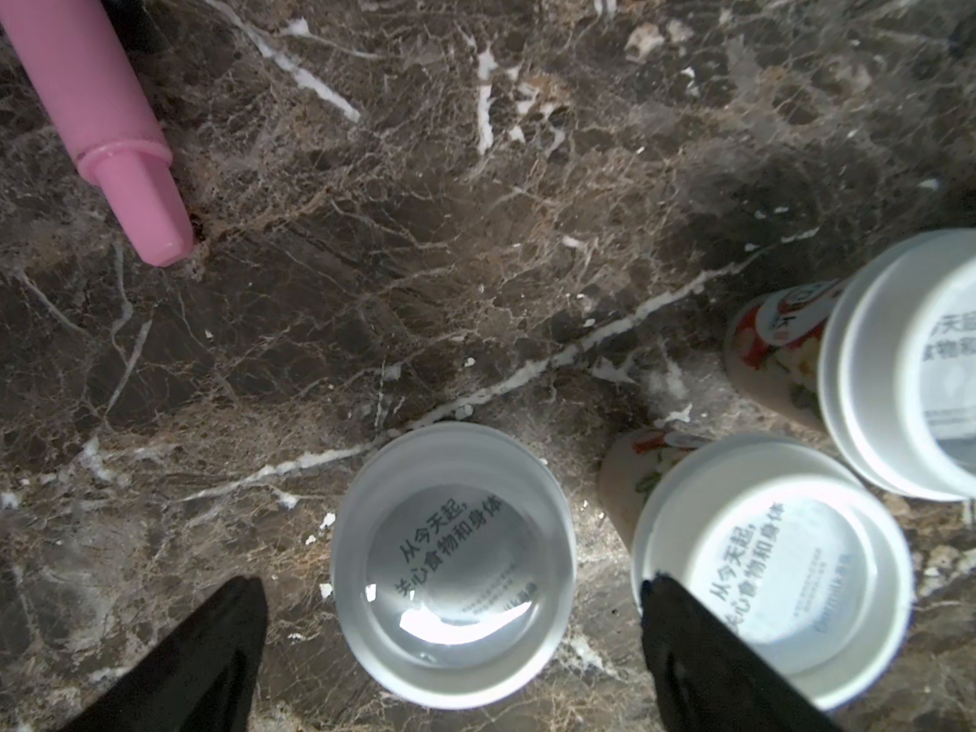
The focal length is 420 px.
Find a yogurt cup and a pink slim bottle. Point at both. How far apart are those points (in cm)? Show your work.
Yogurt cup: pixel (452, 559), depth ~ 11.6 cm
Pink slim bottle: pixel (61, 35), depth ~ 14.6 cm
Difference across the image ~ 20.8 cm
Depth difference = 14.6 - 11.6 = 3.0 cm
Distance = sqrt(difference across the image**2 + depth difference**2) = sqrt(20.8**2 + 3.0**2) = 21.0 cm
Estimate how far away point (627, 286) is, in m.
0.183
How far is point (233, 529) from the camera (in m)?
0.189
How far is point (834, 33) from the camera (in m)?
0.175
